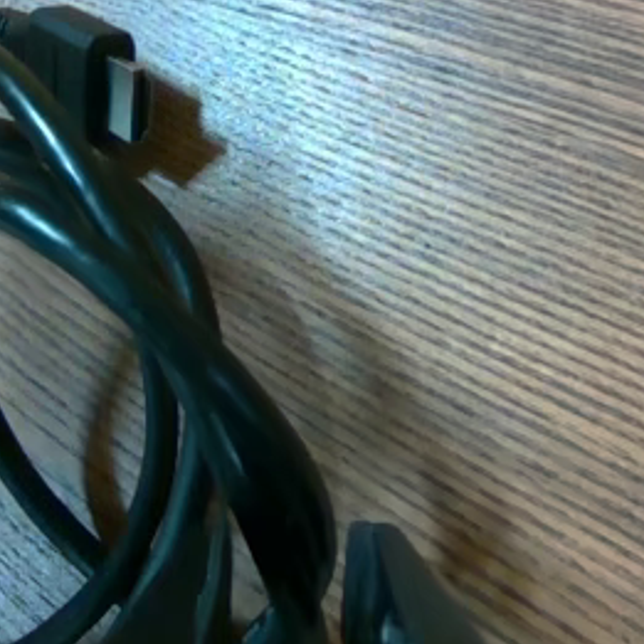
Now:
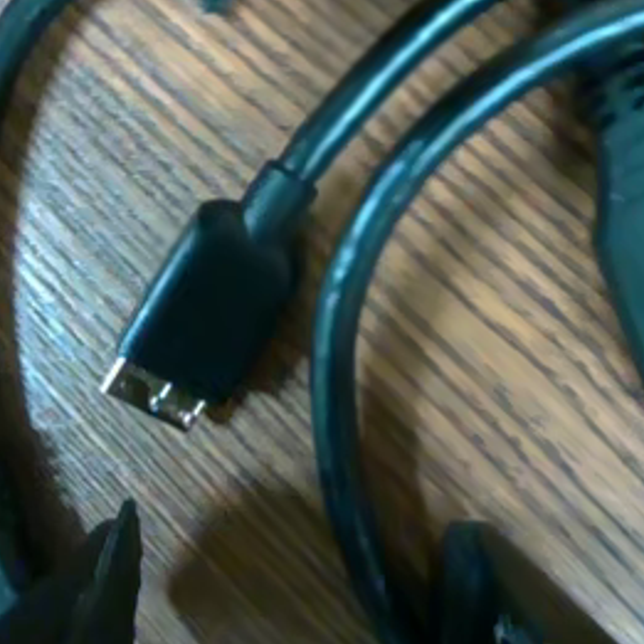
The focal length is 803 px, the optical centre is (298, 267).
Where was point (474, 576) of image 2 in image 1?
on the gripper
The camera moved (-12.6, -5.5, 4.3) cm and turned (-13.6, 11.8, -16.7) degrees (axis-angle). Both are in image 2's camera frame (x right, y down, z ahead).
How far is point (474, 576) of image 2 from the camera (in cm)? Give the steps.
In image 1: it moves with the camera, so can't triangulate
Estimated depth: about 8.5 cm
